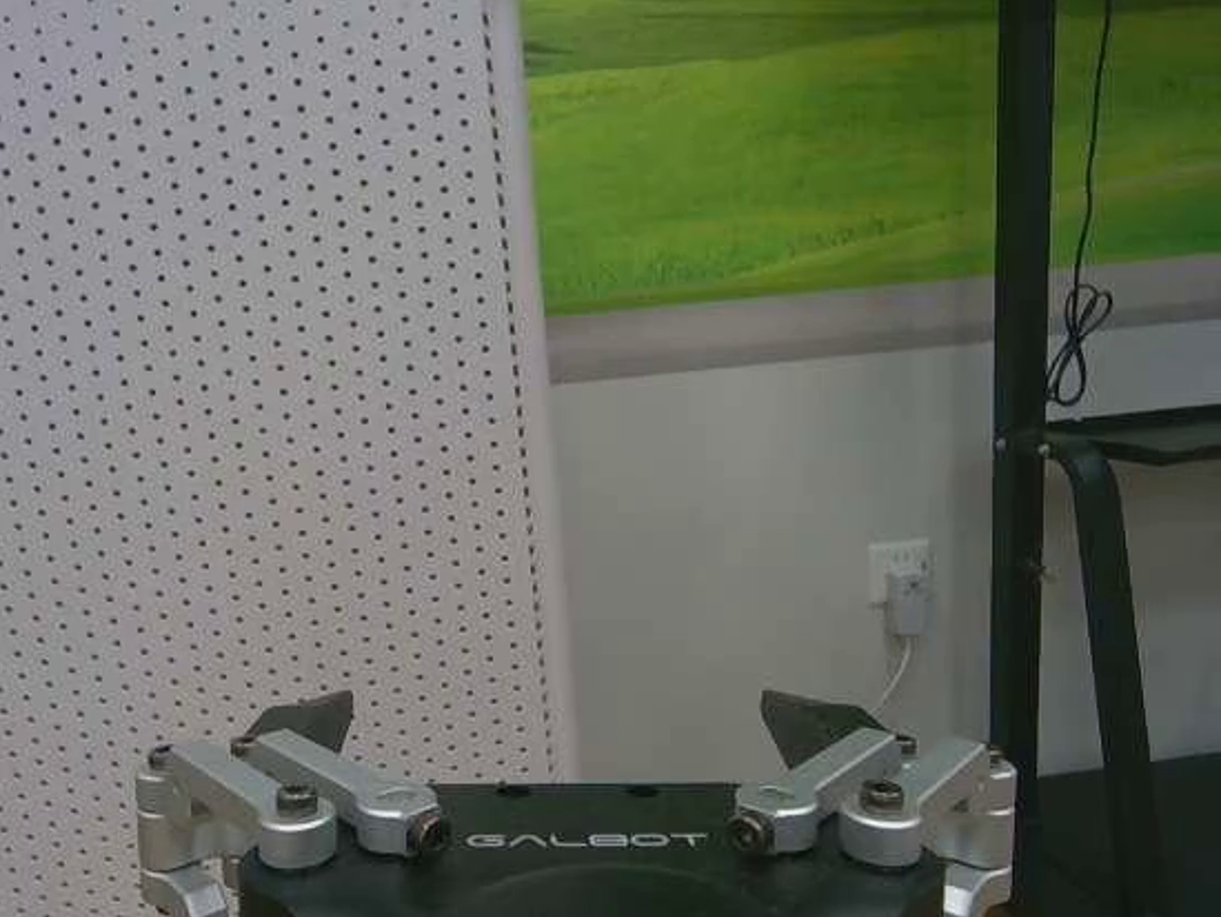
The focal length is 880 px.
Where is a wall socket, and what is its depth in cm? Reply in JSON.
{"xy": [902, 556], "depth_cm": 119.2}
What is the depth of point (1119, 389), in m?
1.170
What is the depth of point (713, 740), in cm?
123.4
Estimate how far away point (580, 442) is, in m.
1.146
